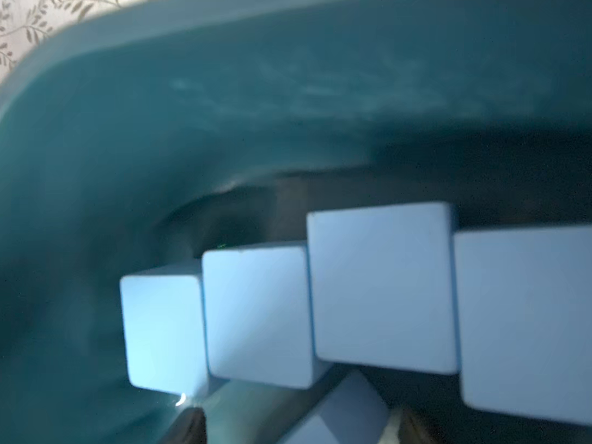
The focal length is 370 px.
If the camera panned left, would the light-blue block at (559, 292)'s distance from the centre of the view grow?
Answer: yes
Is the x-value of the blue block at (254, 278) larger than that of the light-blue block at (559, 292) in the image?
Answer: no
